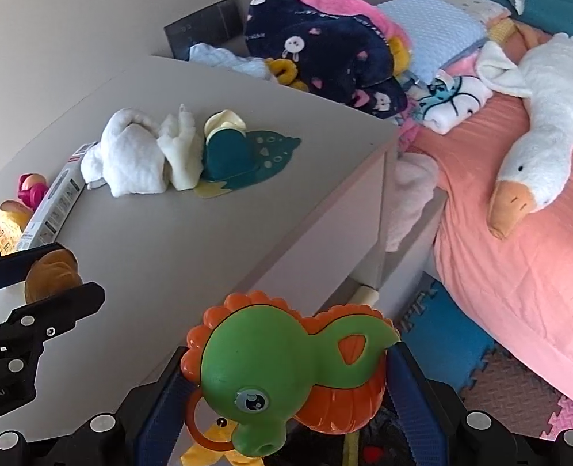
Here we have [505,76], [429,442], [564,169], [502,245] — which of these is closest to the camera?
[429,442]

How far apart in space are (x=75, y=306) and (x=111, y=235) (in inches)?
6.29

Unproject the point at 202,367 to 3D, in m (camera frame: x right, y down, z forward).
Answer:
(-0.025, 0.039, 0.096)

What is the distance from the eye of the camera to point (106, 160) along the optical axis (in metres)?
0.281

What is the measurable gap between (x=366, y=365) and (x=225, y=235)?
18.8cm

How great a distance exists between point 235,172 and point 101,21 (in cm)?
44.0

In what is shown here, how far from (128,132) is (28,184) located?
165 millimetres

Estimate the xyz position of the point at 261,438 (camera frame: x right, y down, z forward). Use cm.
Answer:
(-0.8, 6.2, 9.4)

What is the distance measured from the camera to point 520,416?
0.709 metres

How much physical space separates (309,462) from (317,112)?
0.783 metres

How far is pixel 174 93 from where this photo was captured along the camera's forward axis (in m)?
0.441

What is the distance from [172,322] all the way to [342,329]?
0.161 m

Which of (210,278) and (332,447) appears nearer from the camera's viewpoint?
(210,278)

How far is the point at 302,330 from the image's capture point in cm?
10.6

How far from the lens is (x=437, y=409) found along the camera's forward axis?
0.248 ft

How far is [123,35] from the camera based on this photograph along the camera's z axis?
51.0 cm

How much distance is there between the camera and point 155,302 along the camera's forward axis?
0.246 m

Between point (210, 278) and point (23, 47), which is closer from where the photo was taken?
point (210, 278)

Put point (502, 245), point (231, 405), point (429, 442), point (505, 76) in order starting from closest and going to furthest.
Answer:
1. point (429, 442)
2. point (231, 405)
3. point (502, 245)
4. point (505, 76)

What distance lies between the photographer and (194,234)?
27.9 centimetres

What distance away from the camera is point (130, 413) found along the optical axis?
0.249 feet

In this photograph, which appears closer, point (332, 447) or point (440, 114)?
point (440, 114)

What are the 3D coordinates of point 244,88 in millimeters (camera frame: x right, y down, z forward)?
(-52, -180, 413)
